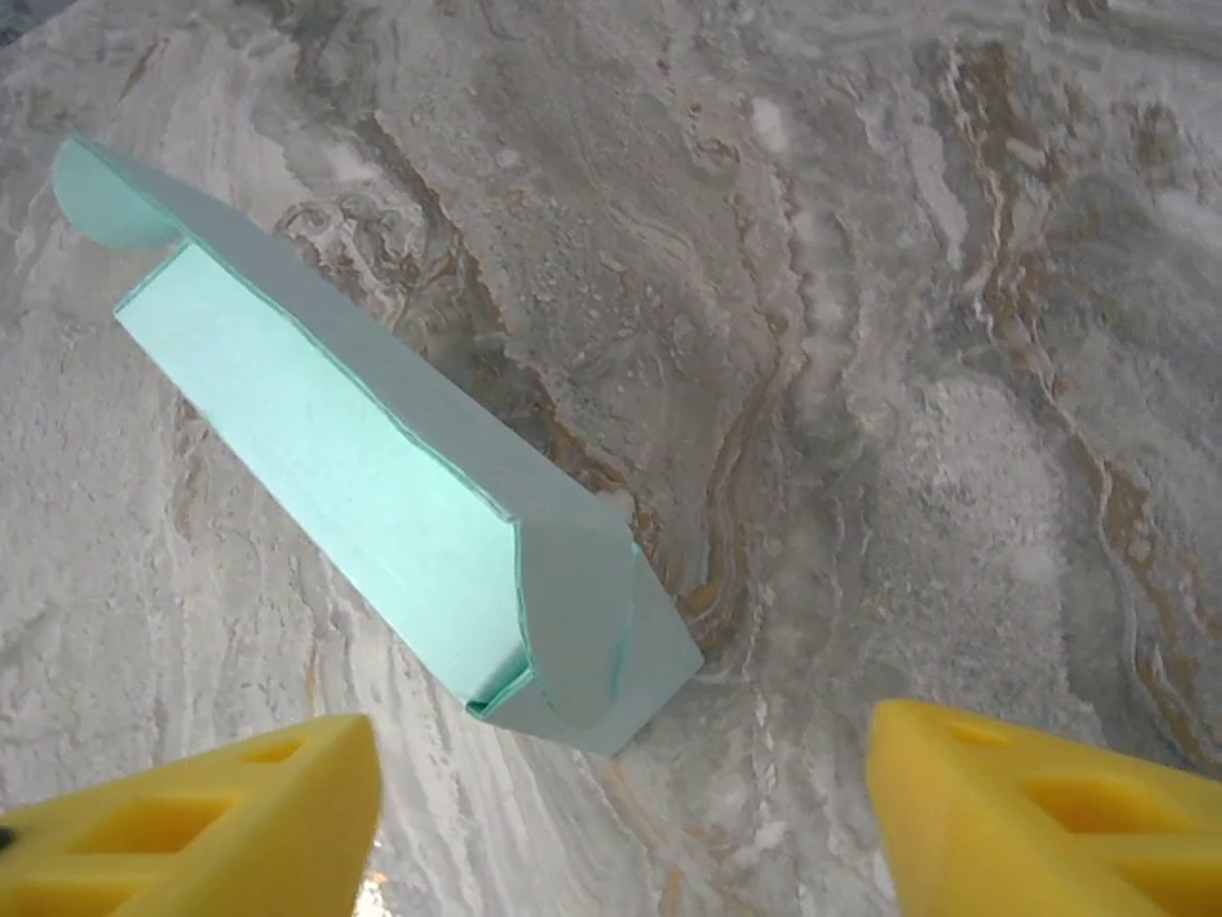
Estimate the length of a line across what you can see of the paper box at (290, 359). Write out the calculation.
Physical size ≈ 19.3 cm
Opposite edges: (71, 139), (648, 718)
Apparent size = √((648 - 71)² + (718 - 139)²) = 817 px
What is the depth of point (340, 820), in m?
0.083
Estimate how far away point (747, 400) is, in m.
0.255
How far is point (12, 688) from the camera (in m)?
0.269
